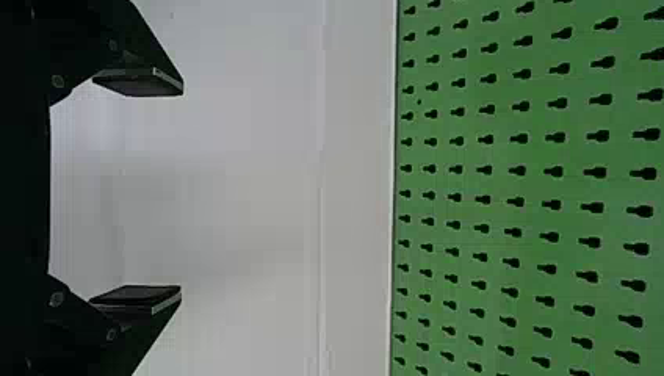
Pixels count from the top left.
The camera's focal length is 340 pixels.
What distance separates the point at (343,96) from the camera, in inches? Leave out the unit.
21.7

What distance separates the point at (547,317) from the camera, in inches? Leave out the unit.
20.2

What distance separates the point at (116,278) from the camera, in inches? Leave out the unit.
12.8

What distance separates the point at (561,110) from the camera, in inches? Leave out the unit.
19.3

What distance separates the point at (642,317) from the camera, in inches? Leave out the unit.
17.3

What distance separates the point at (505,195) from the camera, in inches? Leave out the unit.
21.5

